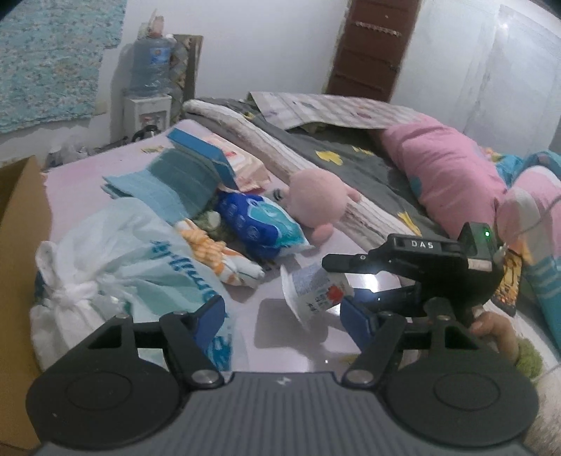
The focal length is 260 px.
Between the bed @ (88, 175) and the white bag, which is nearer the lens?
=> white bag
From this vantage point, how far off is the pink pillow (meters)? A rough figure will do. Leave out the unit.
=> 0.47
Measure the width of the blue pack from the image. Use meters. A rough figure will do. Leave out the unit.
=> 0.11
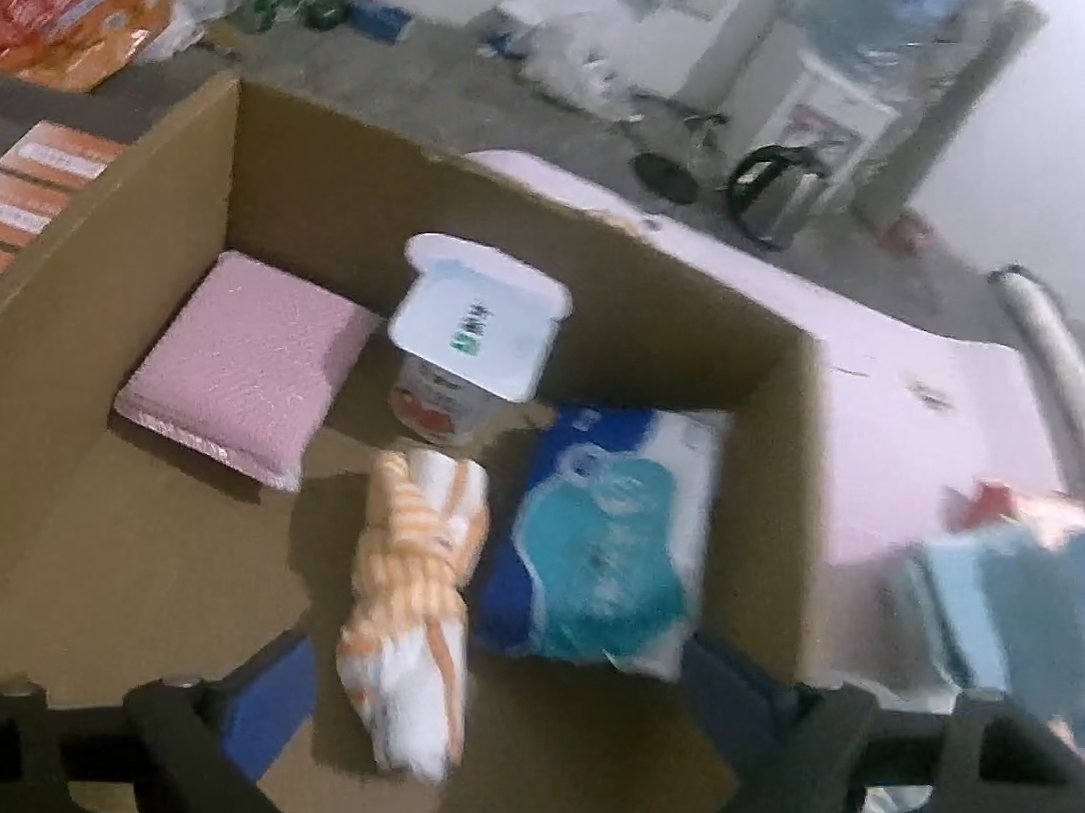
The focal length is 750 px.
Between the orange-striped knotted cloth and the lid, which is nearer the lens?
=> orange-striped knotted cloth
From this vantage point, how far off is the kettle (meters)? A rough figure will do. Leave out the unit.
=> 1.36
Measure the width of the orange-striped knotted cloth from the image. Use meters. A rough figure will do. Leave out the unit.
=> 0.04
